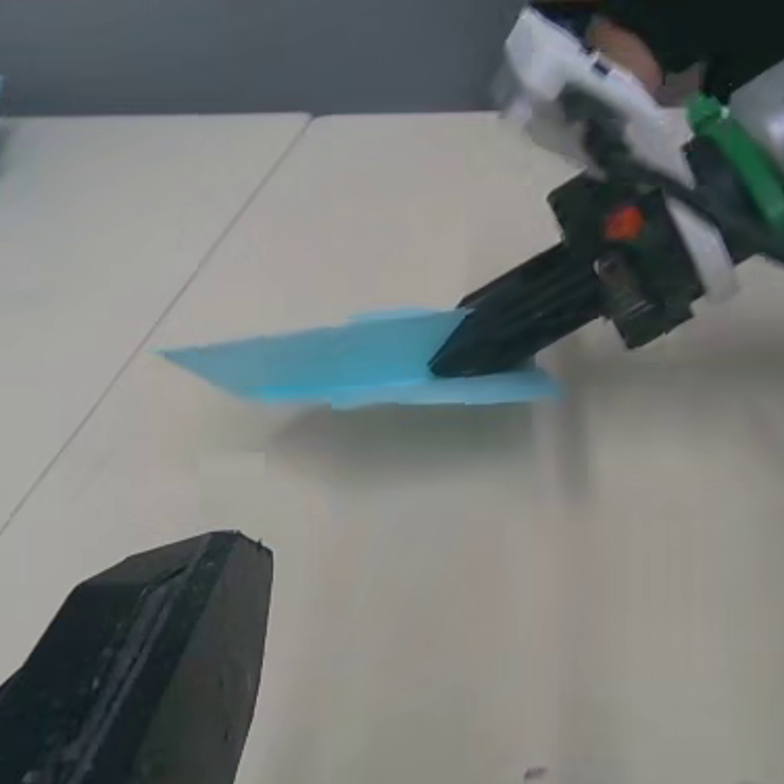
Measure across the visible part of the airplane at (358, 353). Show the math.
Real span ≈ 3.3 cm
Edges: (358, 316), (360, 406)
Apparent span = √((360 - 358)² + (406 - 316)²) = 90 px
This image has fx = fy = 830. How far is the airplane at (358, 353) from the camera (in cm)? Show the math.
Distance from the camera = focal length · real span / apparent span = 830 · 3.3 / 90 = 30.4 cm
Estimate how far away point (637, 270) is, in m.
0.269
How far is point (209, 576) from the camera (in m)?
0.077
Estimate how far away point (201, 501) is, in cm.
32.3
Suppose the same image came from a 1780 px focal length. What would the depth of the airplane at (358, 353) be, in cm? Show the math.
Distance from the camera = focal length · real span / apparent span = 1780 · 3.3 / 90 = 65.3 cm
